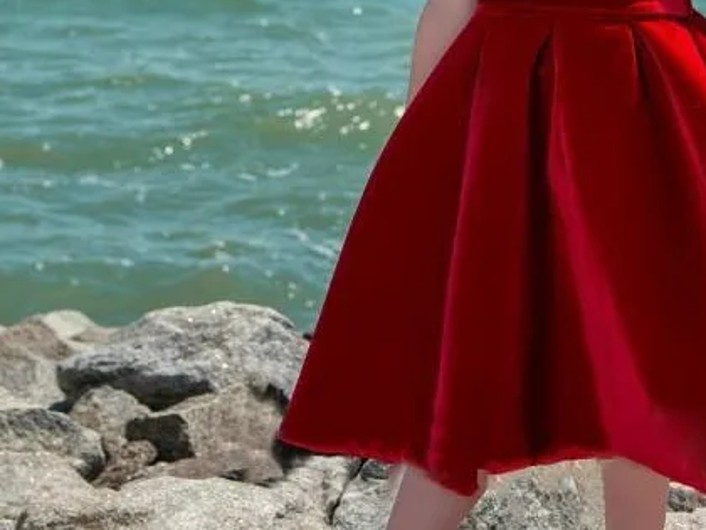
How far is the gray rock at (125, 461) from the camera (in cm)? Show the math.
Edge pixels: (95, 480), (157, 452)
True size ≈ 14.9 cm
Apparent size = sqrt((157 - 95)^2 + (480 - 452)^2) = 68 px
Focal length ≈ 2140 px
Depth = focal length * true size / apparent size = 2140 * 14.9 / 68 = 468.9 cm
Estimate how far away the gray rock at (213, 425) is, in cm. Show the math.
Edge pixels: (126, 431), (282, 417)
True size ≈ 34.8 cm
Apparent size = sqrt((282 - 126)^2 + (431 - 417)^2) = 157 px
Depth = focal length * true size / apparent size = 2140 * 34.8 / 157 = 474.3 cm
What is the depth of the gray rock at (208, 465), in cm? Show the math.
Edge pixels: (156, 463), (285, 473)
True size ≈ 27.5 cm
Apparent size = sqrt((285 - 156)^2 + (473 - 463)^2) = 129 px
Depth = focal length * true size / apparent size = 2140 * 27.5 / 129 = 456.2 cm
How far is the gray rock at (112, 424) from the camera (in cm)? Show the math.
Edge pixels: (80, 396), (128, 442)
True size ≈ 15.6 cm
Apparent size = sqrt((128 - 80)^2 + (442 - 396)^2) = 66 px
Depth = focal length * true size / apparent size = 2140 * 15.6 / 66 = 505.8 cm
